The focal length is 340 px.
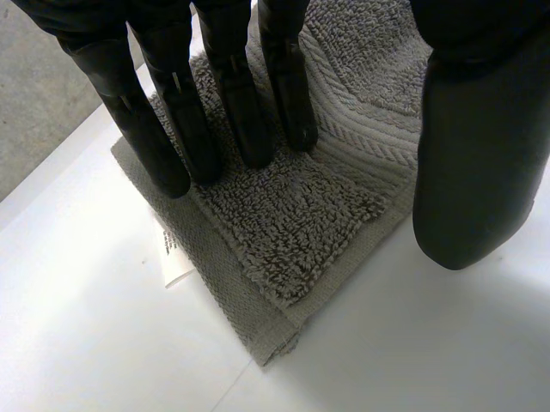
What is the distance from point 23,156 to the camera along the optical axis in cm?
49.8

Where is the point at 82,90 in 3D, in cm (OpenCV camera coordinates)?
(-29.7, -18.2, 51.5)

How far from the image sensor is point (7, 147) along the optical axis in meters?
0.483

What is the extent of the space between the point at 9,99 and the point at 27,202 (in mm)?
182

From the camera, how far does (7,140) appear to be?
48.1 cm

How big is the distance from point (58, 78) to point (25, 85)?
4.2 centimetres

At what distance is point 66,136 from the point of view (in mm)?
520

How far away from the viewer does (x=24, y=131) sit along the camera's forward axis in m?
0.489

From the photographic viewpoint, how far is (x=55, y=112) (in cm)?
50.3

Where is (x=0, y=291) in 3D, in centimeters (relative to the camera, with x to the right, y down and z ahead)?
(-21.9, 6.6, 26.5)

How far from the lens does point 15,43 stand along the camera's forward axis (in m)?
0.454

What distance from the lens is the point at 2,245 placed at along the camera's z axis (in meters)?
0.334

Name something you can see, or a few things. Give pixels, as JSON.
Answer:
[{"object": "small white label", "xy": [174, 257]}]
